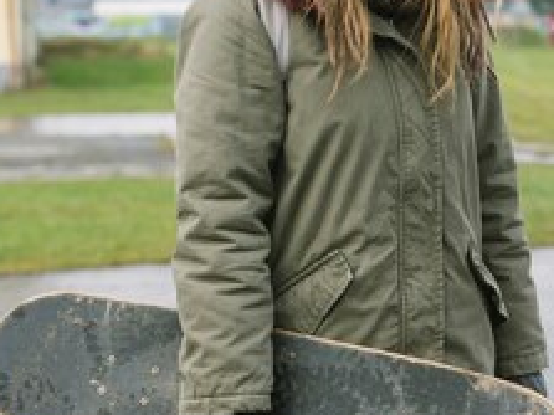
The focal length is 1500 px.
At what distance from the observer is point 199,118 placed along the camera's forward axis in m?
2.48

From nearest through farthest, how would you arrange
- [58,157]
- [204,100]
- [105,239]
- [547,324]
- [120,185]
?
[204,100] < [547,324] < [105,239] < [120,185] < [58,157]

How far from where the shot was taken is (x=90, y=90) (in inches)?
1234

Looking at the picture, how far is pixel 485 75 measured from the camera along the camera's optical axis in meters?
2.79

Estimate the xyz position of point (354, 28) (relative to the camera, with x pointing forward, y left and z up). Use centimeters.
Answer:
(248, -13, 30)

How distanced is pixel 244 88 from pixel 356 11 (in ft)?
0.73

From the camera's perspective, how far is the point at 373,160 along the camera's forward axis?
98.9 inches

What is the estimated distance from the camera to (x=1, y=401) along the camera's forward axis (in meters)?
2.84

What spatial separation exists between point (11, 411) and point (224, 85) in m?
0.78

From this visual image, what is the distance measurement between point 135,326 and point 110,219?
9015mm

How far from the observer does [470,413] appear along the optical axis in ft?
8.35

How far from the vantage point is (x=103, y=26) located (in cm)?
7880

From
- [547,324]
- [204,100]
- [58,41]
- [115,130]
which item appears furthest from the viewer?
[58,41]

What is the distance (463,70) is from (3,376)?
1.00 metres

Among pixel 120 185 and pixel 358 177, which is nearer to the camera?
pixel 358 177

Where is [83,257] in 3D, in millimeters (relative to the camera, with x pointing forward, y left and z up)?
(10080, 1249, -318)

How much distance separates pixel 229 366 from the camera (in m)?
2.45

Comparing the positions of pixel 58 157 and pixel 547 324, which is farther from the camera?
pixel 58 157

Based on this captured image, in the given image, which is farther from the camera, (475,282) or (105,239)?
(105,239)

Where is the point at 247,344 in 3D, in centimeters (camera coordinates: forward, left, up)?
(245, 5, -22)

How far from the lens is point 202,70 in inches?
97.9

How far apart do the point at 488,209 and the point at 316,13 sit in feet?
1.87

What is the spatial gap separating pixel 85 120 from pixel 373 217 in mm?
20772
